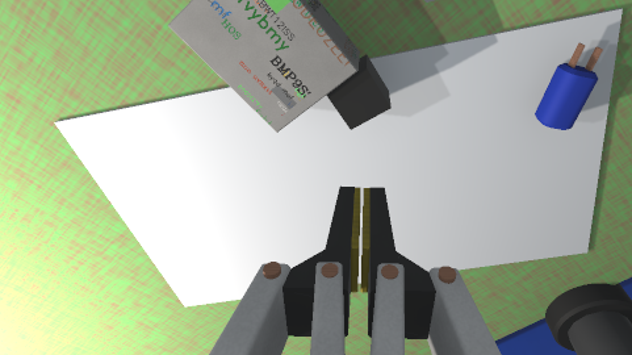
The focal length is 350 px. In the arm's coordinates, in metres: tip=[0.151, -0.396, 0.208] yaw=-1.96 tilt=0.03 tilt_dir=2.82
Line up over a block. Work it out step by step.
Block: pixel (360, 95)
Where the gripper would land: (364, 98)
Error right in the image ≈ -0.002 m
Error up in the image ≈ 0.001 m
Image right, in the arm's axes = (cos(yaw), sin(yaw)) = (cos(-1.96), sin(-1.96)) = (-0.379, -0.925)
Image up, in the arm's axes = (-sin(yaw), cos(yaw)) = (0.925, -0.379)
Move = error right × image right + error up × image up = -0.002 × (-0.379, -0.925) + 0.001 × (0.925, -0.379) = (0.002, 0.001) m
Goal = tip + move = (0.151, -0.396) + (0.002, 0.001) = (0.153, -0.395) m
Distance to move = √(0.002² + 0.001²) = 0.002 m
Already lined up (within 0.02 m)? 0.002 < 0.02, so yes
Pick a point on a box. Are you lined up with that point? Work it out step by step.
Box: pixel (267, 34)
Where the gripper would land: (364, 98)
Error right in the image ≈ -0.056 m
Error up in the image ≈ 0.042 m
Image right, in the arm's axes = (cos(yaw), sin(yaw)) = (cos(-1.96), sin(-1.96)) = (-0.379, -0.925)
Image up, in the arm's axes = (-sin(yaw), cos(yaw)) = (0.925, -0.379)
Move = error right × image right + error up × image up = -0.056 × (-0.379, -0.925) + 0.042 × (0.925, -0.379) = (0.060, 0.036) m
Goal = tip + move = (0.151, -0.396) + (0.060, 0.036) = (0.211, -0.360) m
Distance to move = √(0.060² + 0.036²) = 0.070 m
Lined up (within 0.02 m)? 0.070 ≥ 0.02, so no
